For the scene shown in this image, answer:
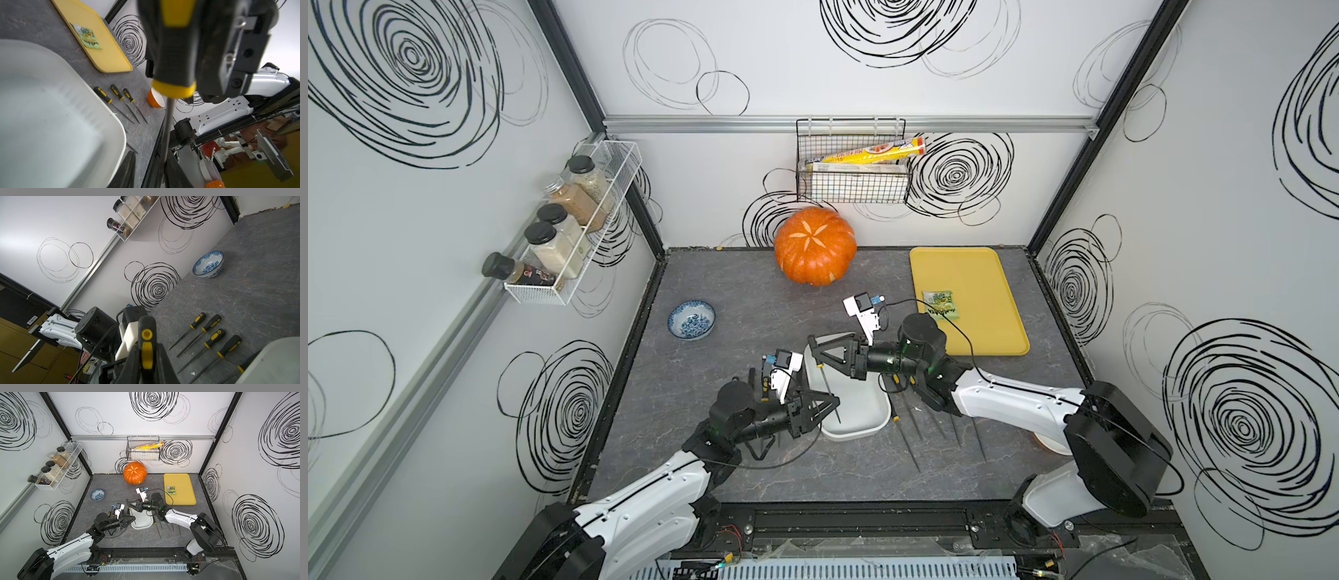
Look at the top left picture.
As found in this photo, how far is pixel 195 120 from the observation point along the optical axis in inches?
16.07

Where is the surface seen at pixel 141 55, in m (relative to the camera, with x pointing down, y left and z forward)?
(-0.264, 0.051, 0.749)

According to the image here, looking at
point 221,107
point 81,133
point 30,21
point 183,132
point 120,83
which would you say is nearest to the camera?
point 81,133

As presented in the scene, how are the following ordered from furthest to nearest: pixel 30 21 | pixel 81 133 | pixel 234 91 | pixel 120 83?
pixel 120 83 → pixel 30 21 → pixel 81 133 → pixel 234 91

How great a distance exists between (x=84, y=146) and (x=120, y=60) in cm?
43.5

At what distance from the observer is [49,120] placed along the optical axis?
0.629ft

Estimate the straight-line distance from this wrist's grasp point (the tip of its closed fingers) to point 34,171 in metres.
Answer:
0.179

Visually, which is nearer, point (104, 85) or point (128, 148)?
point (128, 148)

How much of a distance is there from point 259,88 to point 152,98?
14.93 inches

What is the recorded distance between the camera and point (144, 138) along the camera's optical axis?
0.386 m

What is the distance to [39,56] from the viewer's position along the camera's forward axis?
18.5cm

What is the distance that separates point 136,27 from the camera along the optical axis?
719mm

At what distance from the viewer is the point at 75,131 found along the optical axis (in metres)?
0.217

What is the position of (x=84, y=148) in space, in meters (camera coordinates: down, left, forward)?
(0.102, 0.132, 0.215)

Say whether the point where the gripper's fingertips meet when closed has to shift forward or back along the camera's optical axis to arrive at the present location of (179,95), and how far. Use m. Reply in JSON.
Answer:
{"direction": "back", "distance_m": 0.046}

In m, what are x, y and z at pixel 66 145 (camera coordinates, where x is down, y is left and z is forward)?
(0.087, 0.152, 0.194)

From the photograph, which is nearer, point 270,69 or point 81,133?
point 81,133

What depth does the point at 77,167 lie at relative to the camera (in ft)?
0.622

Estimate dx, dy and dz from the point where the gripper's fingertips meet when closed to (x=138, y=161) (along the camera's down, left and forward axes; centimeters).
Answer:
(13.4, 3.1, 21.7)

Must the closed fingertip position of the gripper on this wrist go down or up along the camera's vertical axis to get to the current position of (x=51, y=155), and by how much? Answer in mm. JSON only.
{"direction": "down", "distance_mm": 41}

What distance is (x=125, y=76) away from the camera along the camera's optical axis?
20.43 inches

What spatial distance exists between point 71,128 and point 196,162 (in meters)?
0.755

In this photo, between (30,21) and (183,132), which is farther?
(183,132)

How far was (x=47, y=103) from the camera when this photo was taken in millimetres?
201

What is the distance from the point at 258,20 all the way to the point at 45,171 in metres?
0.299

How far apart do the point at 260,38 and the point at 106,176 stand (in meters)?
0.254

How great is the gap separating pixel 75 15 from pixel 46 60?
0.354m
